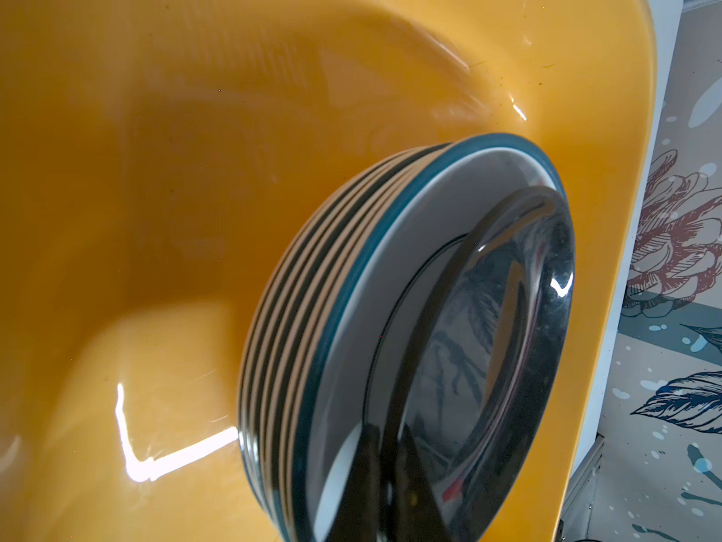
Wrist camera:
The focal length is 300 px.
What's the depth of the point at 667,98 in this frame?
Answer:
approximately 43.3 centimetres
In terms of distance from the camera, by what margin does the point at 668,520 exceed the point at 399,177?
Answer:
approximately 43.9 centimetres
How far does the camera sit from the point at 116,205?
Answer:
approximately 9.2 centimetres
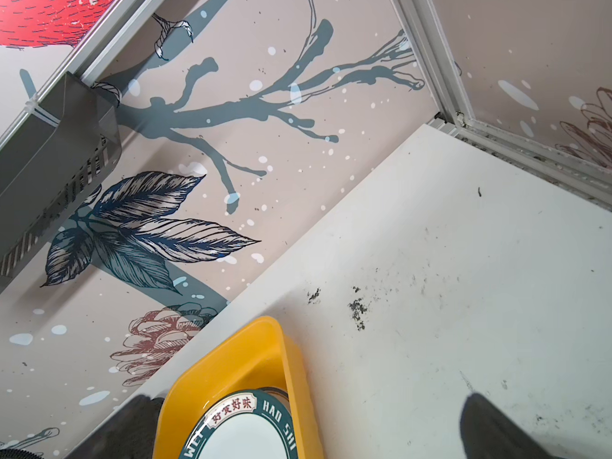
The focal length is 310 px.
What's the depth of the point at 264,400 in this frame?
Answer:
approximately 40.0 centimetres
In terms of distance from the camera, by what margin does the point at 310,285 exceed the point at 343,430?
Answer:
approximately 16.6 centimetres
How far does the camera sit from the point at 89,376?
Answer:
approximately 66.2 centimetres
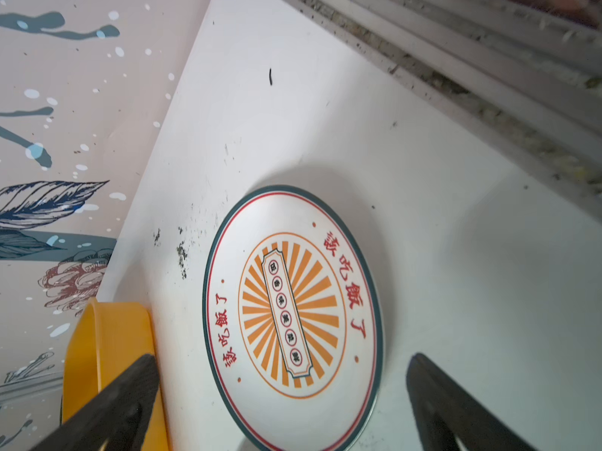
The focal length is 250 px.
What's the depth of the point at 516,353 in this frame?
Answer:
approximately 11.8 centimetres
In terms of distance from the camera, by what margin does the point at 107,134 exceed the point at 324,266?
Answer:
approximately 21.1 centimetres
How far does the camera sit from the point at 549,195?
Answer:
approximately 11.5 centimetres
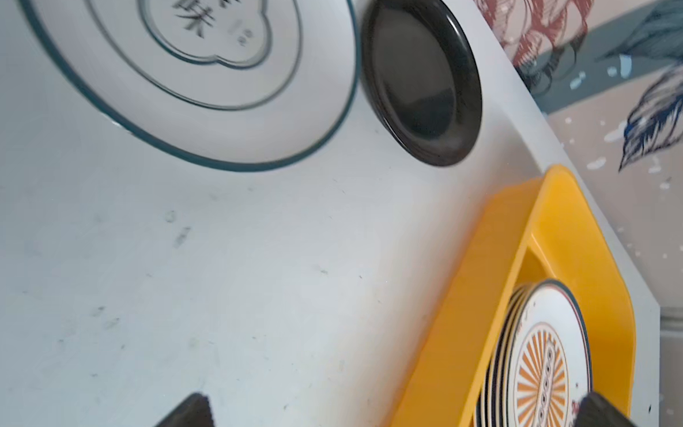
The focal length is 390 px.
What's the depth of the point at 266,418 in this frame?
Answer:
approximately 22.9 centimetres
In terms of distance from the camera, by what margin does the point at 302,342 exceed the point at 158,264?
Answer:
approximately 4.2 centimetres
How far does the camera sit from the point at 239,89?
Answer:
approximately 23.6 centimetres
